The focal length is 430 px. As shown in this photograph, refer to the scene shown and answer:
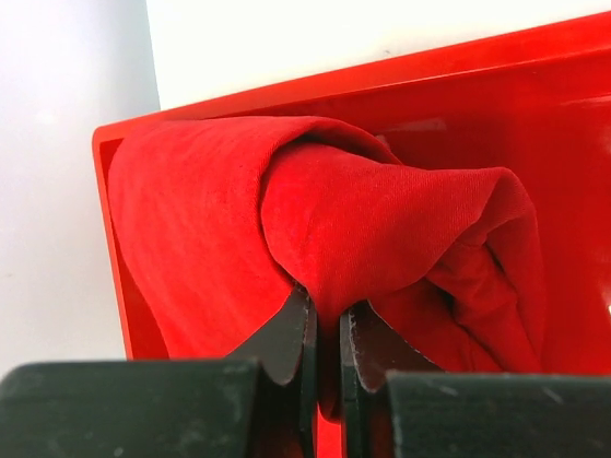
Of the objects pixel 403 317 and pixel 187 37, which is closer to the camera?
pixel 403 317

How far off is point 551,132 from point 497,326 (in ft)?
0.349

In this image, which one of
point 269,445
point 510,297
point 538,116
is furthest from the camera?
point 538,116

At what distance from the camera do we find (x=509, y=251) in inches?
6.61

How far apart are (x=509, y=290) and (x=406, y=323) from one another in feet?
0.182

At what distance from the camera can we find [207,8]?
0.373m

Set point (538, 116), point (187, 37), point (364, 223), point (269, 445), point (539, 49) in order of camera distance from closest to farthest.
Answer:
1. point (269, 445)
2. point (364, 223)
3. point (539, 49)
4. point (538, 116)
5. point (187, 37)

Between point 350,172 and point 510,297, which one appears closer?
point 350,172

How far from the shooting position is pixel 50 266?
0.441 m

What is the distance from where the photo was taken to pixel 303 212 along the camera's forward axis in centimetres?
12.2

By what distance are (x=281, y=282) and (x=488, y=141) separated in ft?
0.522

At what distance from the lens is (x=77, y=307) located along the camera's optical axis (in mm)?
462

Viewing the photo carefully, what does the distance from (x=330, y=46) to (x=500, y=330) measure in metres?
0.219

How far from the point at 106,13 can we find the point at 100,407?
530 millimetres

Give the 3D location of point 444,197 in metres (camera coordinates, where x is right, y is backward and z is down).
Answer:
(0.042, -0.126, -0.009)

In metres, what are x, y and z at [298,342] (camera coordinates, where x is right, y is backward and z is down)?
(-0.001, -0.087, 0.023)

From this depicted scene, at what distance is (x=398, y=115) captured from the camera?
0.252m

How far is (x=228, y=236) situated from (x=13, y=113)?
372 mm

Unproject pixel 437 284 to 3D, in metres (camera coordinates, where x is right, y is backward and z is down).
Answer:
(0.049, -0.156, 0.021)

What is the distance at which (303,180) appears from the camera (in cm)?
13.1

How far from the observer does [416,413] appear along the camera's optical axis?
0.031 meters

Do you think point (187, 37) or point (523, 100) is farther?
point (187, 37)

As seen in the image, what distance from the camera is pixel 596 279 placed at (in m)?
0.208
